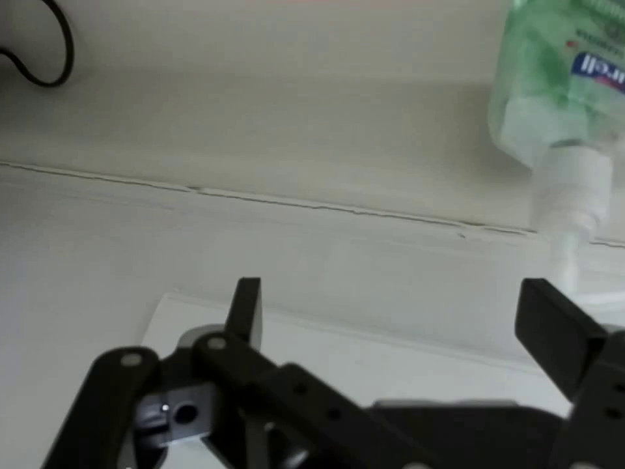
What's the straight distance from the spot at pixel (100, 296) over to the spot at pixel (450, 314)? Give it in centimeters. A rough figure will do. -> 22 centimeters
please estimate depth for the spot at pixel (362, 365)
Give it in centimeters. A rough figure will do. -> 25 centimeters
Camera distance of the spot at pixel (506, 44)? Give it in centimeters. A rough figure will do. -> 21 centimeters
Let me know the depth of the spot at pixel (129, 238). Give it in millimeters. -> 326 millimeters
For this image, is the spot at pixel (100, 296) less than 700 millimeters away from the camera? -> yep
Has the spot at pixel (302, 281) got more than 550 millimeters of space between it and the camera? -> nope
